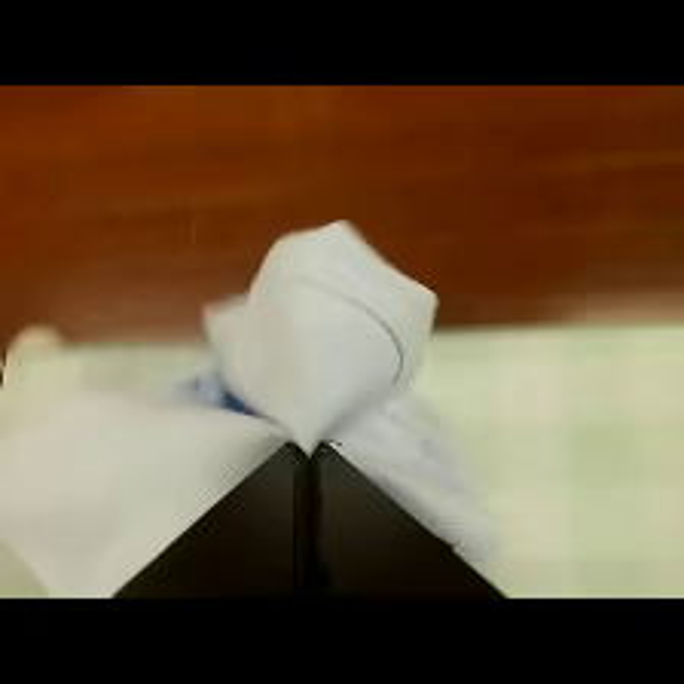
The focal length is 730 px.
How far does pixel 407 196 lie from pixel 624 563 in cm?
27.0

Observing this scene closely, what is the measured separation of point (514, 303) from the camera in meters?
0.470

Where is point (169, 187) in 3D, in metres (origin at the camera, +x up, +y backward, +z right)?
(0.122, -0.540, -0.110)

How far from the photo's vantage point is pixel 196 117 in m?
0.558

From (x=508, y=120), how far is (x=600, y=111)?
62 mm

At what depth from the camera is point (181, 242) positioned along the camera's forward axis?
0.522m

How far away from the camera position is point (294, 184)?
1.725 feet

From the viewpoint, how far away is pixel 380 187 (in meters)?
0.515

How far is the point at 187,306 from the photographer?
50.2 centimetres

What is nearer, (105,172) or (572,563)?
(572,563)

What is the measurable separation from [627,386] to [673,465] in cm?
5.2

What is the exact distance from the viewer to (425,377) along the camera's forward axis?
45.7 centimetres

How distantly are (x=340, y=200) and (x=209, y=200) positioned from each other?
0.096 metres

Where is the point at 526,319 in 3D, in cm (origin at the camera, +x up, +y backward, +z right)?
(2.2, -46.4, 13.2)

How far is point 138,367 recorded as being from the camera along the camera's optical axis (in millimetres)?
490

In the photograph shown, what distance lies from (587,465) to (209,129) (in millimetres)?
357

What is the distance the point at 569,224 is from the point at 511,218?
0.123 feet

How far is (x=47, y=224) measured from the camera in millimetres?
543

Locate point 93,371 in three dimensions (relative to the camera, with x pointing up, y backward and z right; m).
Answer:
(-0.012, -0.493, -0.151)
